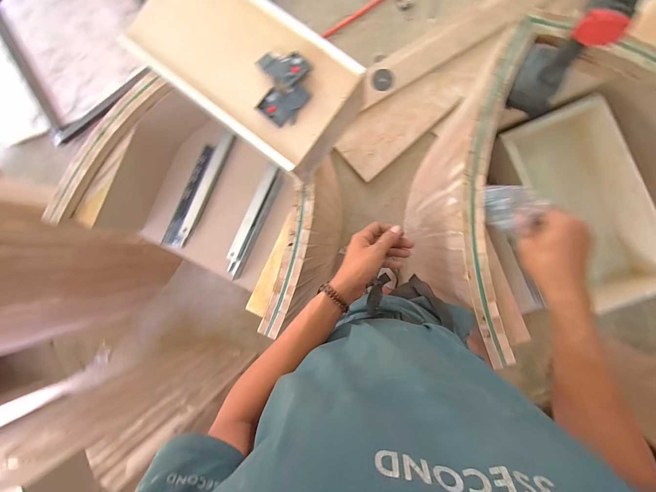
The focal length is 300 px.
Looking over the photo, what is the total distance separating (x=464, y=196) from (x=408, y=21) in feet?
4.72

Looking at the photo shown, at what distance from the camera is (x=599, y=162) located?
2.158 ft

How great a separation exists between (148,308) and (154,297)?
0.09 meters

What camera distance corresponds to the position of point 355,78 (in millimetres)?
480

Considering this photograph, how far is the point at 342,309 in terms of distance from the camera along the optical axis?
0.43 m

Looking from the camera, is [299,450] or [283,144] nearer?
[299,450]

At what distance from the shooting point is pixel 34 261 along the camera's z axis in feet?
3.01

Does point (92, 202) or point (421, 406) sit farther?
point (92, 202)

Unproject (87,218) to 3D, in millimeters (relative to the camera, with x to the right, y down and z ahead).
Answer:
(-578, -66, 718)

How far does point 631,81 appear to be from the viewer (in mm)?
583

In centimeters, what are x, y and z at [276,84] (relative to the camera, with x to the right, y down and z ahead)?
(-8.5, -26.5, 49.1)

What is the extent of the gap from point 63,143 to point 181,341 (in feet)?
4.38

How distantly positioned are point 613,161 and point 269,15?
73.8 cm

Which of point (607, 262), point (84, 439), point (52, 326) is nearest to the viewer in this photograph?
point (607, 262)

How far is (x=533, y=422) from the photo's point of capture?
9.64 inches

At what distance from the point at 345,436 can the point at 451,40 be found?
186.7cm

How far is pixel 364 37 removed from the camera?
153.1 centimetres

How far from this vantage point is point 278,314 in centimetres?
62.6

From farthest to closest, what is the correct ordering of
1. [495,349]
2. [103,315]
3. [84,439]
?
1. [103,315]
2. [84,439]
3. [495,349]

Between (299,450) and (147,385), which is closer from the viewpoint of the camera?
(299,450)

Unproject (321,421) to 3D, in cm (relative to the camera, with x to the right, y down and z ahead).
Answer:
(-0.5, 13.3, 22.7)

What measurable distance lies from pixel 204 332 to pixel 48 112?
60.66 inches

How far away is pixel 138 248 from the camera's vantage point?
4.322 ft
